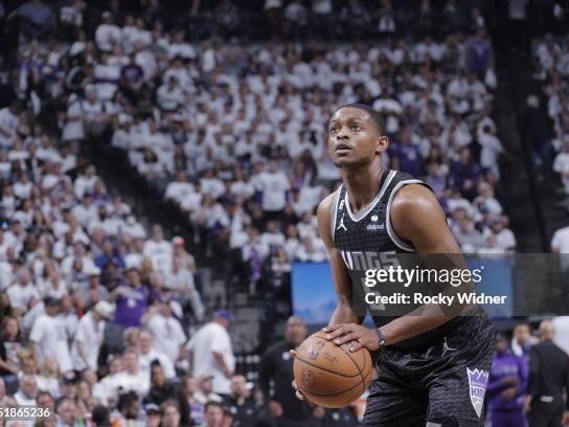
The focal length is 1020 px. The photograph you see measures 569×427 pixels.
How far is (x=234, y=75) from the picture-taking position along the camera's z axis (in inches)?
755

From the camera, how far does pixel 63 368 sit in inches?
450

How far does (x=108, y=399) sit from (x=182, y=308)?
3499 mm

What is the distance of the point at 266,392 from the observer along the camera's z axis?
10221 mm

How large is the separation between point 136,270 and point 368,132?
803 centimetres

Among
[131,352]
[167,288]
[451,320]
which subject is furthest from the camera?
[167,288]

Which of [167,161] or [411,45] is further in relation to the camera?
[411,45]

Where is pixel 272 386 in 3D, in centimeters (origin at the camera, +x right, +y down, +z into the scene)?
(-12, 175, 1034)

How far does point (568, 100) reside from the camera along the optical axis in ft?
61.4

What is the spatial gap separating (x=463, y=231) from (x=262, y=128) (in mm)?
4045

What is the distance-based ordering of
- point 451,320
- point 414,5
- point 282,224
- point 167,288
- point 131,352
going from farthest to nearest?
point 414,5 > point 282,224 > point 167,288 > point 131,352 > point 451,320

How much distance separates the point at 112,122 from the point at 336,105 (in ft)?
13.8

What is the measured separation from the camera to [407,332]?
196 inches

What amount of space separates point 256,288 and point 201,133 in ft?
11.6

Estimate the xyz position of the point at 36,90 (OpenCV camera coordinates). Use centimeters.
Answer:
(-417, -206, 1720)

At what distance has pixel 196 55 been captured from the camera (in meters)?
19.6

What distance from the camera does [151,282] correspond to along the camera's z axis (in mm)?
13112

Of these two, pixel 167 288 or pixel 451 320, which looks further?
pixel 167 288

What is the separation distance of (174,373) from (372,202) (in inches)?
261

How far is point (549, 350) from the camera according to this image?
10.2 metres

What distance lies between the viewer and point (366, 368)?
5.00 m

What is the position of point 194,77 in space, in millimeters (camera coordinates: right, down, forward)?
(-1650, -2471, 18674)

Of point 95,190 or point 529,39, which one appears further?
point 529,39
